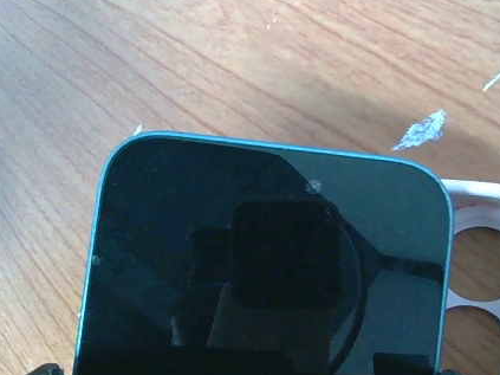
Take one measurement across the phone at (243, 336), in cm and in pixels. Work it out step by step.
Actual span ≈ 6.9 cm
Edge pixels: (81, 318), (437, 358)
Span in pixels = sqrt((437 - 81)^2 + (358 - 318)^2) = 358 px
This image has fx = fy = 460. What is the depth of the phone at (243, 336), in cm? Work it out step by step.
Distance from the camera = focal length * actual span / span in pixels = 460 * 6.9 / 358 = 8.9 cm
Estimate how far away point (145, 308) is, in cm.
9.1
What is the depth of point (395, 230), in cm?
8.9
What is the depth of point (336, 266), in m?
0.089
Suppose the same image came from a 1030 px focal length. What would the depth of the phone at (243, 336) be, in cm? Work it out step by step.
Distance from the camera = focal length * actual span / span in pixels = 1030 * 6.9 / 358 = 19.9 cm
